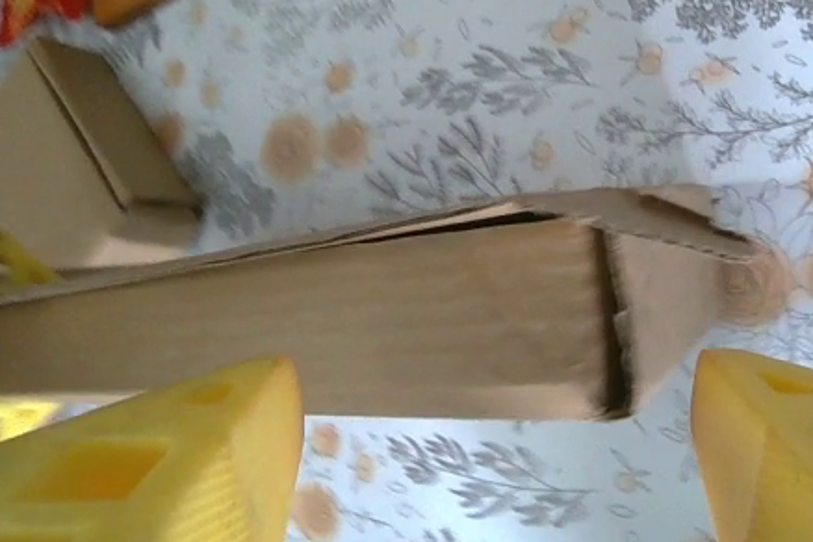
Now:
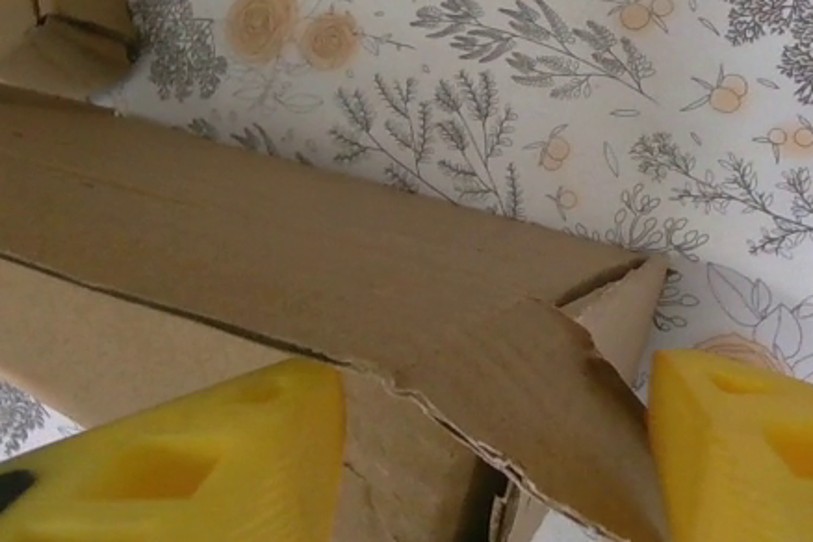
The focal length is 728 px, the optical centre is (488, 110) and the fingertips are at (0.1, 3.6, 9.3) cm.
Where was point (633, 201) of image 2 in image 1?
[612, 166]
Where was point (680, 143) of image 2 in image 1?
[629, 109]
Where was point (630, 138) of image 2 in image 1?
[592, 121]
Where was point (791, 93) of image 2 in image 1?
[694, 39]
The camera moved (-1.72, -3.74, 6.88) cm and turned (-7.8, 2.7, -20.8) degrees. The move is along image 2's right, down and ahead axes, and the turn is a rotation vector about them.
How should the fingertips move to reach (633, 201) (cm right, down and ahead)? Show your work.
Same point in image 1: (612, 166)
Lens distortion: small
With the camera's turn undone = (612, 166) rotated by (7.8, -2.7, 20.8) degrees = (567, 103)
Parallax in y = 103 - 201 = -98 px
Pixels from centre = 103 - 110 = -7 px
Depth = (focal length × move down - pixels from centre × move ahead) / parallax = (728 × (-3.74) - (-7) × 6.88) / (-98) = (-2722.72 - (-48.16)) / (-98) = -2674.56 / (-98) = 27.3 cm
Right of the camera = (x - centre x) × depth / focal length = (633 - 488) × 27.3 / 728 = 5.4 cm
Down from the camera = (y - centre y) × depth / focal length = (201 - 110) × 27.3 / 728 = 3.4 cm
Offset = (right, down, depth) - fingertips = (5.4, 3.4, 27.3) - (0.1, 3.6, 9.3) = (5.3, -0.2, 18.0) cm
Is that point where the fingertips would close? no
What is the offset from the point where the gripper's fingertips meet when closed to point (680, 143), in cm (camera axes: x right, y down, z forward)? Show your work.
Same point in image 1: (629, 109)
Lens distortion: small
With the camera's turn undone = (629, 109) rotated by (7.8, -2.7, 20.8) degrees = (604, 56)
Parallax in y = 56 - 143 = -87 px
Pixels from centre = 56 - 110 = -54 px
Depth = (focal length × move down - pixels from centre × move ahead) / parallax = (728 × (-3.74) - (-54) × 6.88) / (-87) = (-2722.72 - (-371.52)) / (-87) = -2351.2 / (-87) = 27.0 cm
Right of the camera = (x - centre x) × depth / focal length = (680 - 488) × 27.0 / 728 = 7.1 cm
Down from the camera = (y - centre y) × depth / focal length = (143 - 110) × 27.0 / 728 = 1.2 cm
Offset = (right, down, depth) - fingertips = (7.1, 1.2, 27.0) - (0.1, 3.6, 9.3) = (7.0, -2.4, 17.7) cm
Is that point where the fingertips would close? no
